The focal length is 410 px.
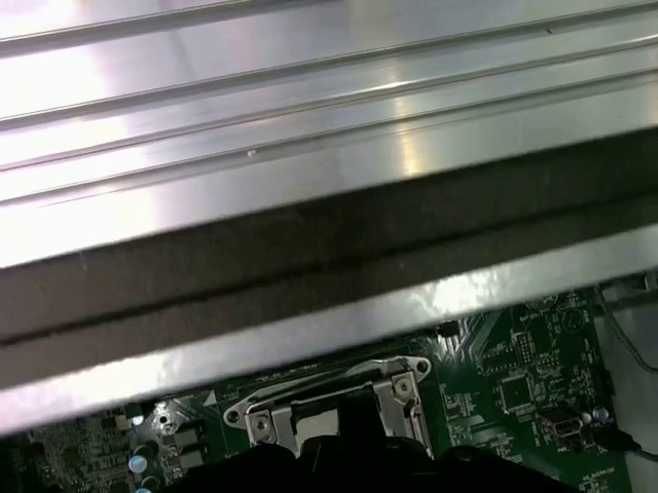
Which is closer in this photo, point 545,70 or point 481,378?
point 481,378

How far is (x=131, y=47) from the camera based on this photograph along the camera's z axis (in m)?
0.21

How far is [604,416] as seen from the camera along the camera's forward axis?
0.687 ft

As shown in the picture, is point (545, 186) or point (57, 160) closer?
point (545, 186)

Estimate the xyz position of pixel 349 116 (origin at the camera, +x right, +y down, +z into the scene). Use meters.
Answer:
(0.011, -0.075, 0.226)

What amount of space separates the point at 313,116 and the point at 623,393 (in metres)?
0.23

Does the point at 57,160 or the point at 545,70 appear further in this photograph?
the point at 545,70

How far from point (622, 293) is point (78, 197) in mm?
307

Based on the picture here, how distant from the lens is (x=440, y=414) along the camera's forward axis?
0.666 feet

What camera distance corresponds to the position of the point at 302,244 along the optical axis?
48 mm

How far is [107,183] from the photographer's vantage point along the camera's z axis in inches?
8.52

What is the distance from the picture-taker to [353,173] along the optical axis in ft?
0.75

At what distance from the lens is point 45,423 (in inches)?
1.83

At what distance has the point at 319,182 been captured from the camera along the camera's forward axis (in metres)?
0.23

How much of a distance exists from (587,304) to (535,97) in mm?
122

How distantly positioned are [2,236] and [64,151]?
2.14 inches

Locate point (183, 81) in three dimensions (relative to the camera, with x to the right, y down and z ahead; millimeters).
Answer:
(-77, -90, 215)

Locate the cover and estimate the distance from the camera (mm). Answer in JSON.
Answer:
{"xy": [401, 394], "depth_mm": 195}
